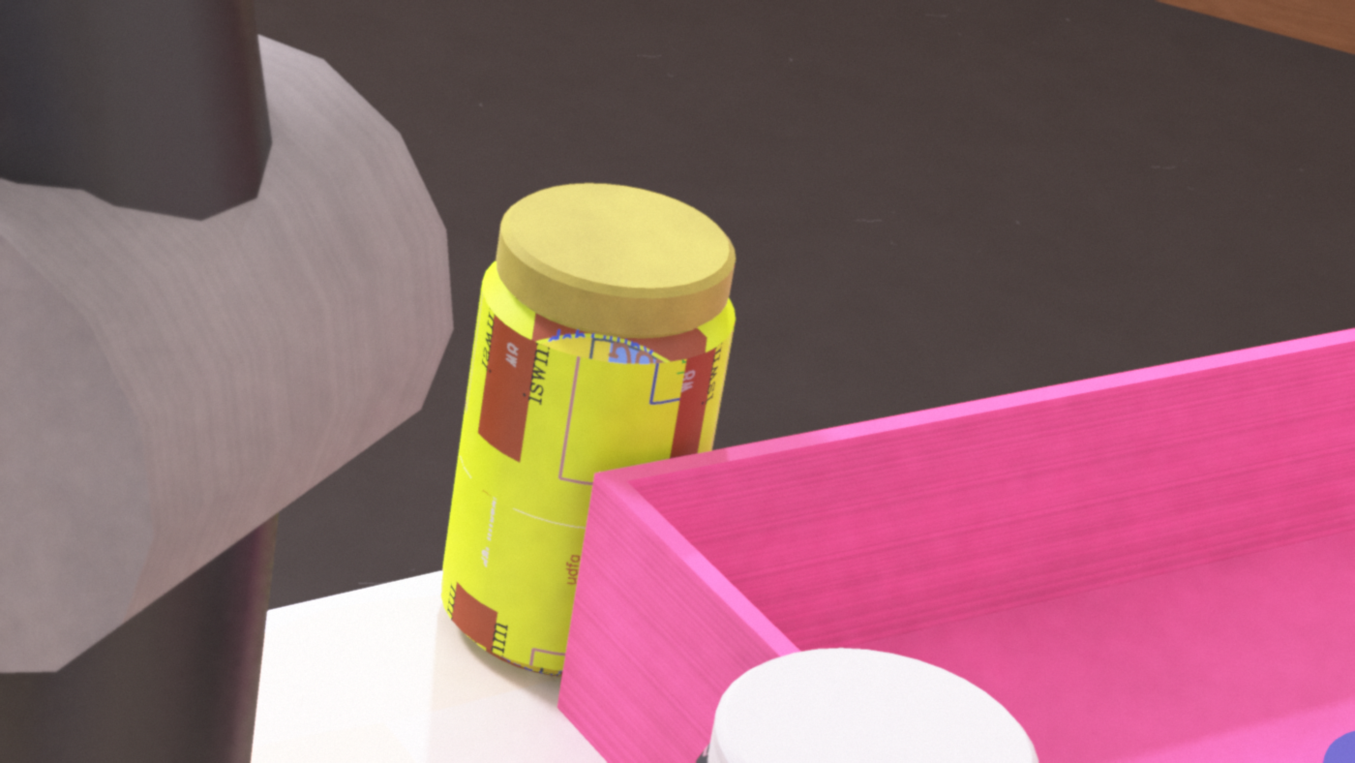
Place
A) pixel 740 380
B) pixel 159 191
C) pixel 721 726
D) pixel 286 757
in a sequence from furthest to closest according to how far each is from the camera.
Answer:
pixel 740 380
pixel 286 757
pixel 721 726
pixel 159 191

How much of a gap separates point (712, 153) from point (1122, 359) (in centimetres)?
43.6

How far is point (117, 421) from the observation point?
65.1 cm

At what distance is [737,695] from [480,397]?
0.674 feet

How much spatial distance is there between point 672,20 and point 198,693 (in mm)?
2614

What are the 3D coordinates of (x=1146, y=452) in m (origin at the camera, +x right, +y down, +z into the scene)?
(0.137, 0.021, 1.034)

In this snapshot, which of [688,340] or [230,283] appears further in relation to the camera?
[688,340]

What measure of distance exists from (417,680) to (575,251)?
0.422ft

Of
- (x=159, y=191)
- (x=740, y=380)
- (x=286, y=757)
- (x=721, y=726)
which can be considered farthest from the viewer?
(x=740, y=380)

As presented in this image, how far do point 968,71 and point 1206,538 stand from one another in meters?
2.270

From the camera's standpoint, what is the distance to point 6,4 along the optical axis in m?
0.652

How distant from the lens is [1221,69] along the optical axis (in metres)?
3.407

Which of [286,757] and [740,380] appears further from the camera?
[740,380]

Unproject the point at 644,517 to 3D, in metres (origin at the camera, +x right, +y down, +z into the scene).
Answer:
(-0.009, 0.035, 0.910)

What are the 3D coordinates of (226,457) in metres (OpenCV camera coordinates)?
(-0.086, 0.015, 0.675)

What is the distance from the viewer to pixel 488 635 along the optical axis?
0.969 m

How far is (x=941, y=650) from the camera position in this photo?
3.316ft

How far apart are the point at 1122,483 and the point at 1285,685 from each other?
75 millimetres

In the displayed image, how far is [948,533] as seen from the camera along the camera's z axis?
100.4 cm

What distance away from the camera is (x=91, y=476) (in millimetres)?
659

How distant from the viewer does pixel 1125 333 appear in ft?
9.478

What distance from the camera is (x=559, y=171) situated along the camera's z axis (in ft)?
9.823
